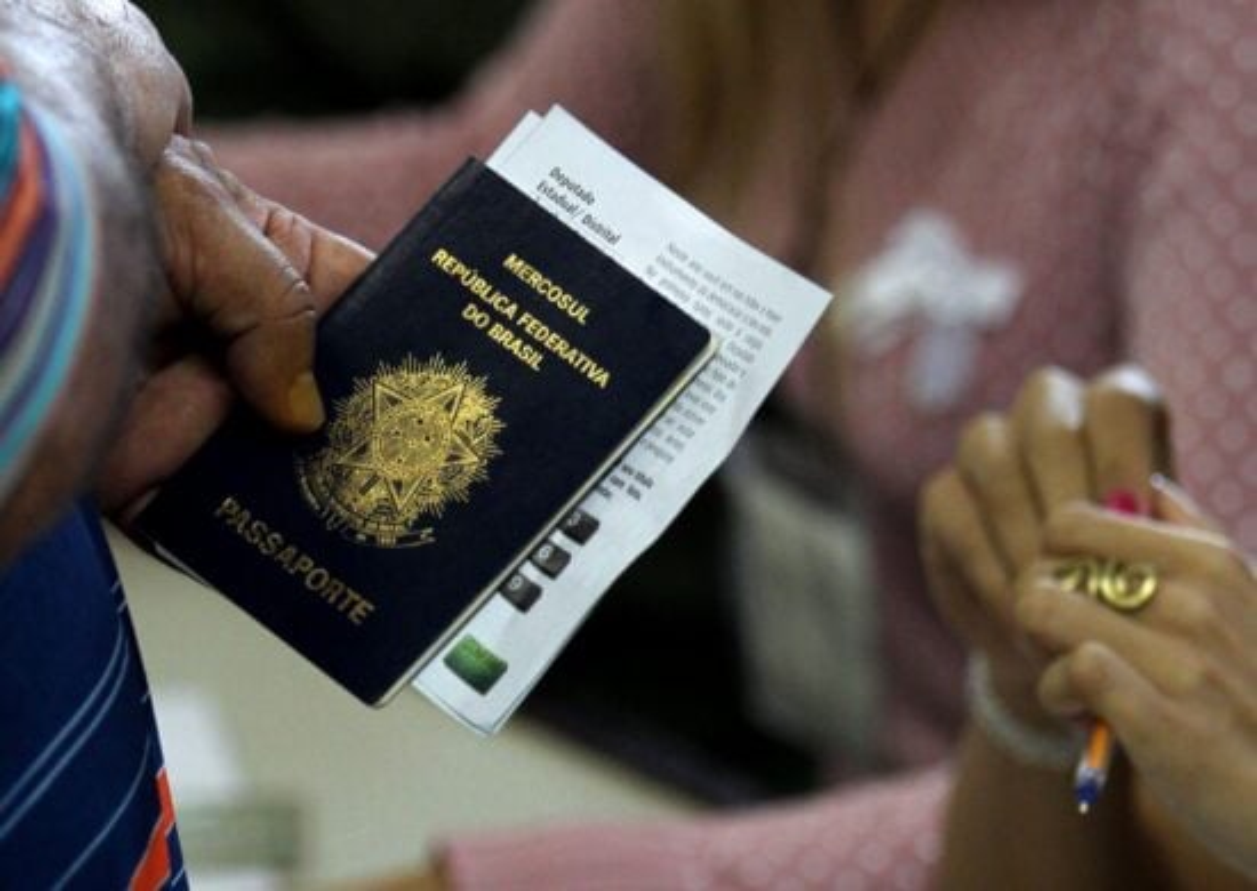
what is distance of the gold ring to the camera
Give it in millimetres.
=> 1002
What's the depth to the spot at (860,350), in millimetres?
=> 1443
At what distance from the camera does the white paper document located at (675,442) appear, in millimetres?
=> 810
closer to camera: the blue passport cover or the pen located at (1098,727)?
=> blue passport cover
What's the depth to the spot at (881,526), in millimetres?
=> 1453
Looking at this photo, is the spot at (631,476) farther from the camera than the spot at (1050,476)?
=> No
